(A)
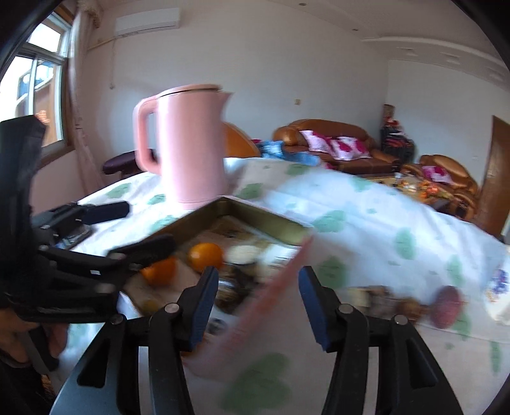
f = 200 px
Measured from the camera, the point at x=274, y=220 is 0.3 metres away.
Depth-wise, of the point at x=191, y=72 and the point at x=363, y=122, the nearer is the point at x=191, y=72.
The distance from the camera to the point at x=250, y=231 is 0.3 metres.
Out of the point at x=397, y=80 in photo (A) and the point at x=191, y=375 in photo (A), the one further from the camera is the point at x=397, y=80 in photo (A).
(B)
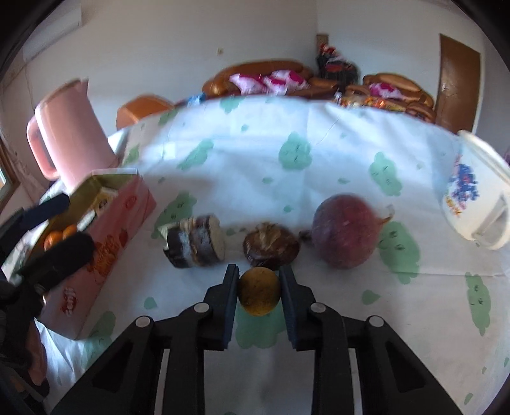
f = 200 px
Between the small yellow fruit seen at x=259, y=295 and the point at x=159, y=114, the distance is 0.4 metres.
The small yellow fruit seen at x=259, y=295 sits 0.1 metres from the camera.
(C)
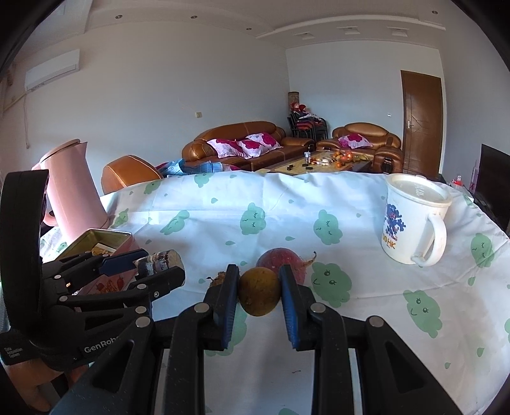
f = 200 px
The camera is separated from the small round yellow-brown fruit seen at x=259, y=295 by 0.1 metres.
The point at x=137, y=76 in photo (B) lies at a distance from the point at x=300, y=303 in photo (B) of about 2.6 metres.
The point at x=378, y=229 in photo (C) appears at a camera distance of 0.3 metres.
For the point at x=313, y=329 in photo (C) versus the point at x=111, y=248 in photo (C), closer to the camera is the point at x=313, y=329 in photo (C).
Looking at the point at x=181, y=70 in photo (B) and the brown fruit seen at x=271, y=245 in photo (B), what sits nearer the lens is the brown fruit seen at x=271, y=245 in photo (B).
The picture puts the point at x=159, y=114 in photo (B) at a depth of 0.3 metres.
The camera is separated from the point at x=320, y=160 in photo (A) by 1.5 metres.
